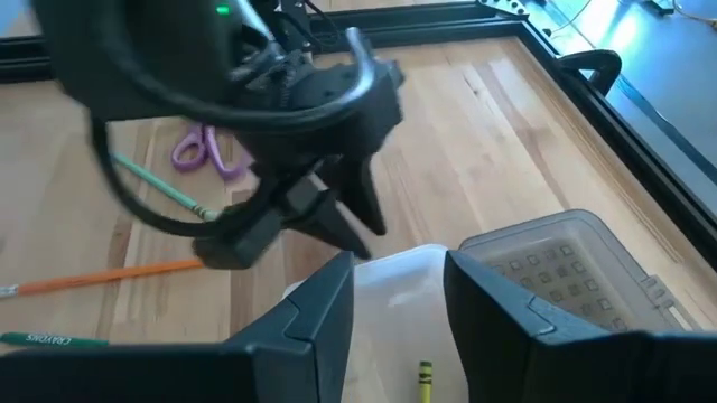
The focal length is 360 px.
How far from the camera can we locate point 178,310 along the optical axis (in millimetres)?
280

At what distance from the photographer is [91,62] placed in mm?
122

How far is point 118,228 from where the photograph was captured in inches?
12.66

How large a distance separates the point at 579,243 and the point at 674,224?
0.106 m

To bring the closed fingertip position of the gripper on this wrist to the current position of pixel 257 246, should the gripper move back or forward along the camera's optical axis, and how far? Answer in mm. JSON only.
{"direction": "forward", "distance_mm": 78}

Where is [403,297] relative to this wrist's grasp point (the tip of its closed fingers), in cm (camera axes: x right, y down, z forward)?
(2.1, 5.8, 18.1)

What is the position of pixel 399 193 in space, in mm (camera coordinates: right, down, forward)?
(34, -8, 354)

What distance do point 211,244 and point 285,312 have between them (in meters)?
0.129

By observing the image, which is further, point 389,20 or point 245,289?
point 389,20

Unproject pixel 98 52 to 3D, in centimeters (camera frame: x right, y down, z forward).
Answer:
(-9.0, -5.1, 12.1)

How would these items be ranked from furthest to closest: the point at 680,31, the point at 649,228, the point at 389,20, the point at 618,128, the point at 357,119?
1. the point at 680,31
2. the point at 389,20
3. the point at 618,128
4. the point at 649,228
5. the point at 357,119

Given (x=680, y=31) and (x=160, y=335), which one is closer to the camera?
(x=160, y=335)

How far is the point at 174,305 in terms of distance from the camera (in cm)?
28.3

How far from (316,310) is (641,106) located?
2.341m

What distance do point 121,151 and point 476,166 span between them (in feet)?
1.218

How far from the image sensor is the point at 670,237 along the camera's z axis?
32.9 centimetres

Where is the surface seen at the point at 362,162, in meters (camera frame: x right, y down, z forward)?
(-0.001, -0.027, 0.255)

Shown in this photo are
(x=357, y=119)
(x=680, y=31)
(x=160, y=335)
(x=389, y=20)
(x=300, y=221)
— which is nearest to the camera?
(x=357, y=119)

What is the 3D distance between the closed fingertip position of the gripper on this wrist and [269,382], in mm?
72

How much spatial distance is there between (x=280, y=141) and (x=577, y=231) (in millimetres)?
272

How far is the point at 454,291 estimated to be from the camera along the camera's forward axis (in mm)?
91

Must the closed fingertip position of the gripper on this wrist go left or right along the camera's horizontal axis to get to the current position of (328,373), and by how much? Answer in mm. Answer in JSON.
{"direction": "left", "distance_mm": 17}

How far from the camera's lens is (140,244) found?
313mm

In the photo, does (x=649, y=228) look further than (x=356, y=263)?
Yes

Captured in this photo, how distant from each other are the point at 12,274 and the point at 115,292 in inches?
3.53

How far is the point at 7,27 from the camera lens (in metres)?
0.493

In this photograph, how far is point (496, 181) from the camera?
366mm
